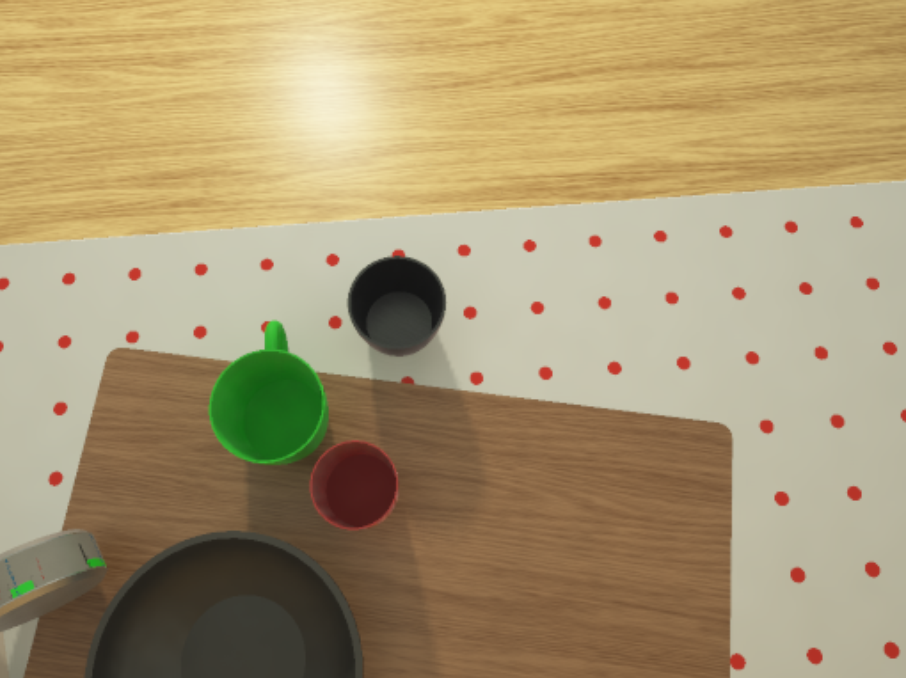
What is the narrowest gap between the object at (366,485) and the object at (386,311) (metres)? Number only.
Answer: 0.069
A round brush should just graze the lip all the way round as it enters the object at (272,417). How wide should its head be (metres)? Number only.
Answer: 0.076
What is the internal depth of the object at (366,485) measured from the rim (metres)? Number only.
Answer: 0.056
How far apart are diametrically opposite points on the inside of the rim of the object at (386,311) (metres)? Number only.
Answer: 0.067
